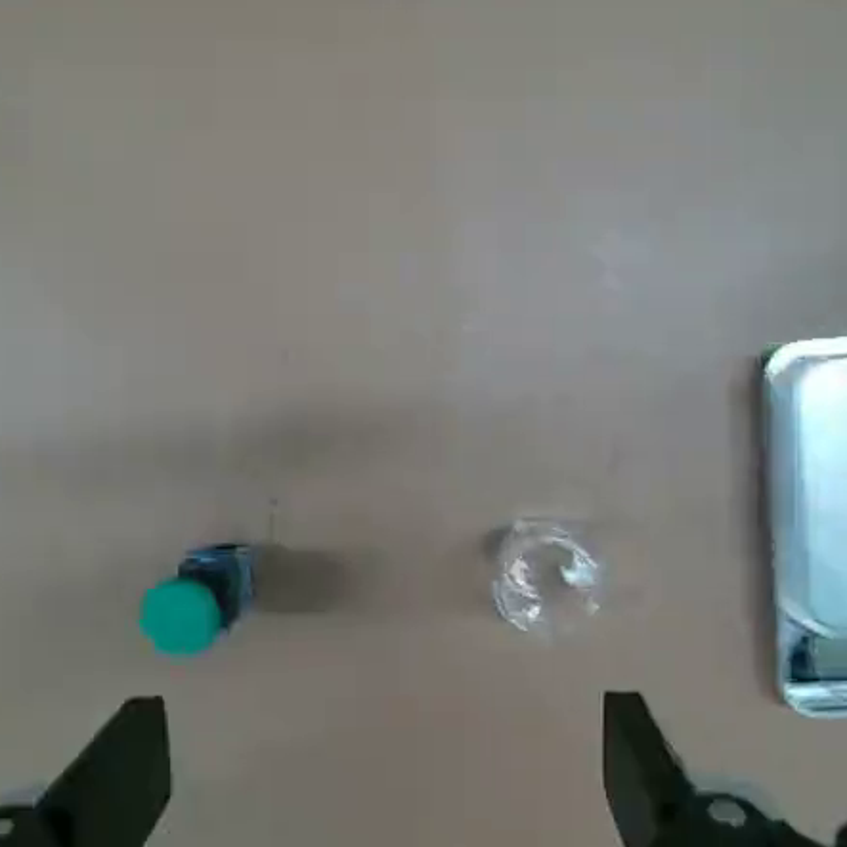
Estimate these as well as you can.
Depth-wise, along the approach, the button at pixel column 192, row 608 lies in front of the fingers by 7.2 in.
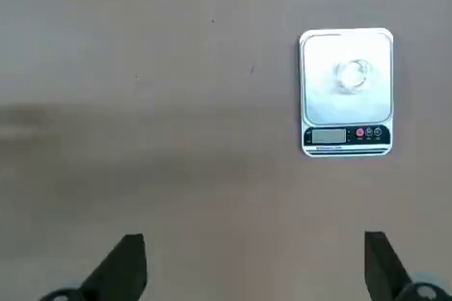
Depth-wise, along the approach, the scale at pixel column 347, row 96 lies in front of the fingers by 17.0 in.
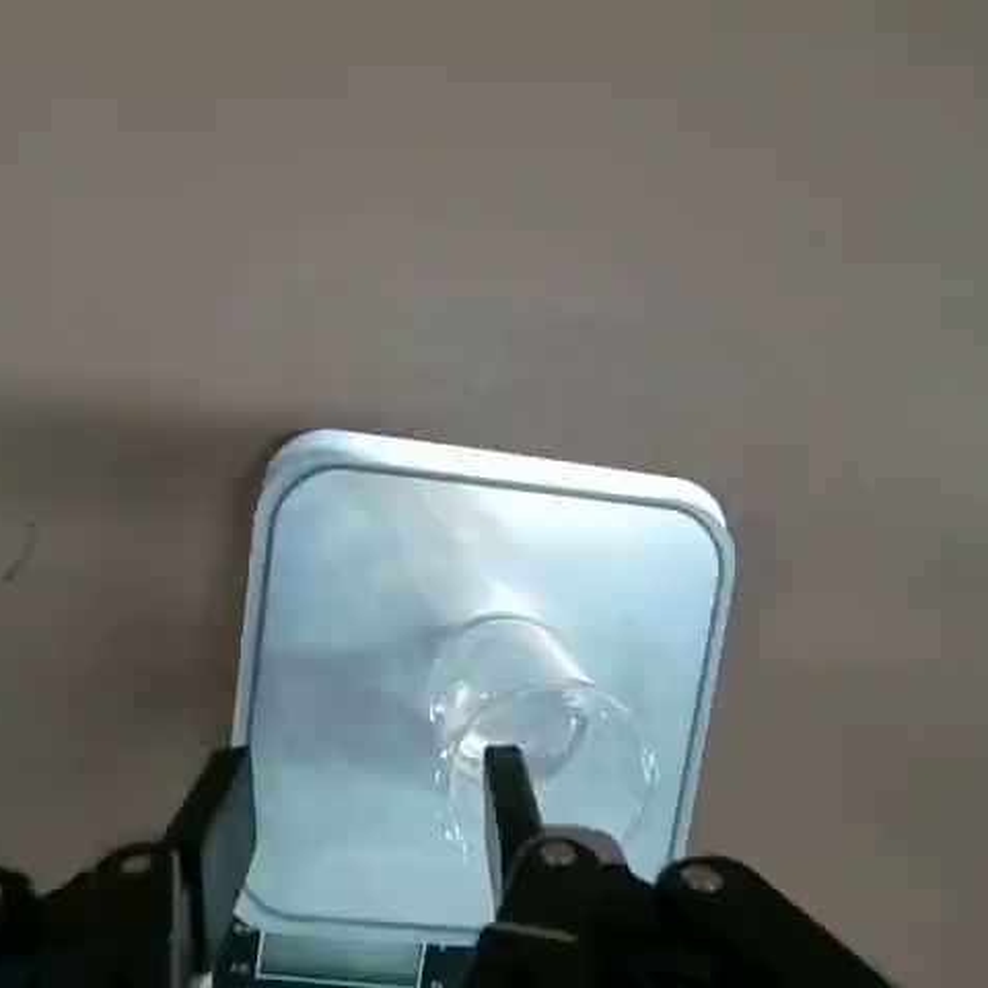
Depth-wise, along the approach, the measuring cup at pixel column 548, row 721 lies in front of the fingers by 2.0 in.
